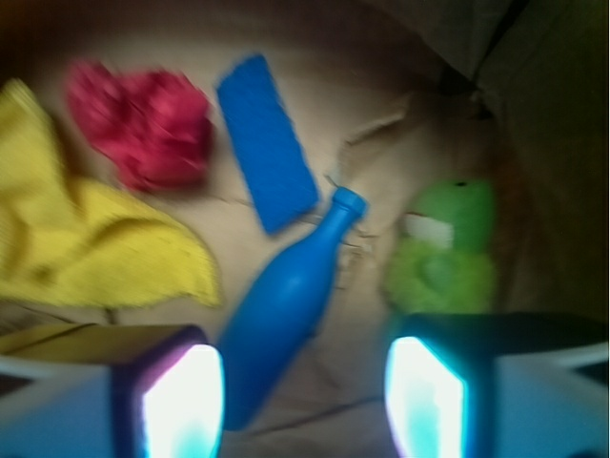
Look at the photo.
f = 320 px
Q1. Camera-to-spot at <173, 272> range?
A1. 5.7 inches

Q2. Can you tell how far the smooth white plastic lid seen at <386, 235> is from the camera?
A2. not visible

Q3. distance from camera to the blue bottle?
A3. 4.9 inches

Q4. How far is the spot at <322, 147> from where the picture was taken?
A4. 5.9 inches

Q5. Where in the image do you see a green plush toy, and how far from the camera (in inches)?
A5. <443, 254>, 4.7 inches

Q6. Could you estimate how far the yellow cloth seen at <96, 238> is from the camera?
A6. 5.1 inches

